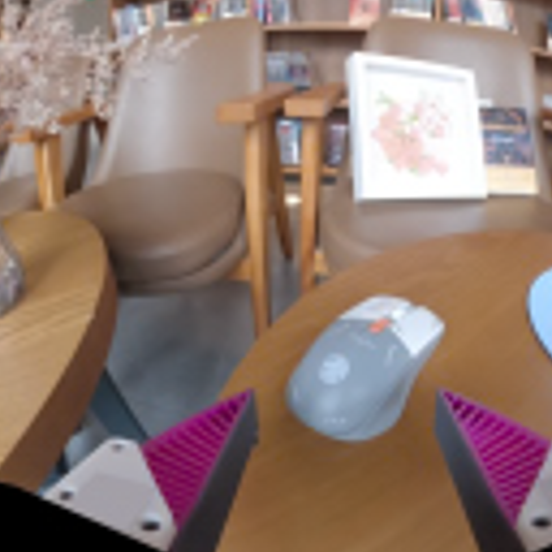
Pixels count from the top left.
Q: Is the camera more than 18 cm away from the point at (109, 291)?
[A] No [B] Yes
A: [B]
Q: Estimate how far the point at (316, 166) lies from the point at (109, 291) in the physical scene.
[A] 45.8 cm [B] 78.3 cm
A: [A]
Q: How far from the camera would you say the point at (407, 476) is?
[A] 28.0 cm [B] 17.8 cm
A: [B]
